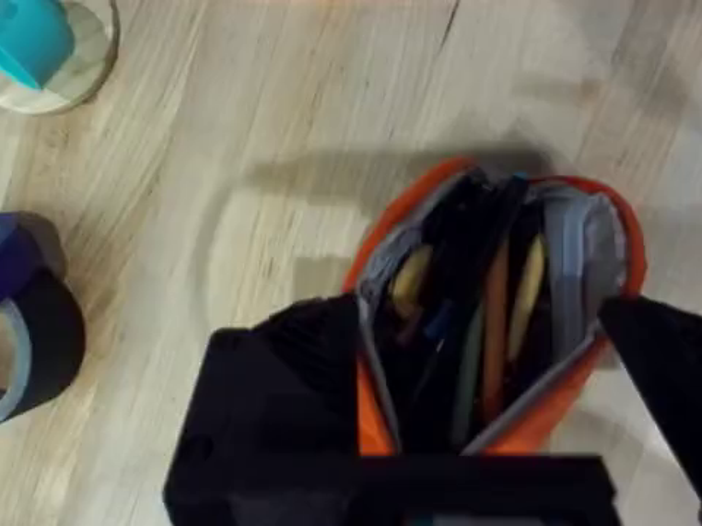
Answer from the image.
Relative to the camera, pixel (206, 84) is deeper than the teal dispenser at pixel (27, 43) by 6.7 cm.
Relative to the camera, pixel (182, 202) is deeper than the bag at pixel (597, 219) by 8.1 cm.
Looking through the camera, pixel (655, 463) is about 29.9 cm away.
The vector from the bag at pixel (597, 219) to the teal dispenser at pixel (27, 43) has a length of 27.5 cm.
Pixel (196, 189) is at a depth of 32.1 cm.
By my estimate, pixel (619, 190) is 29.4 cm from the camera.
Along the camera's viewing axis, pixel (161, 70) is 31.9 cm out.
